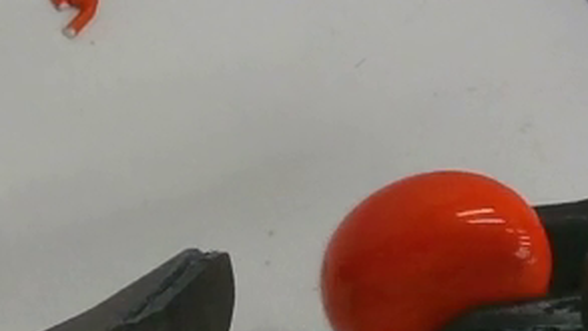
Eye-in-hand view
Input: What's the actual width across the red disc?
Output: I'd estimate 0.030 metres.
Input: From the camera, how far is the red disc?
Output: Approximately 0.153 metres.
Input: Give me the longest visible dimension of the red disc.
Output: around 0.047 metres
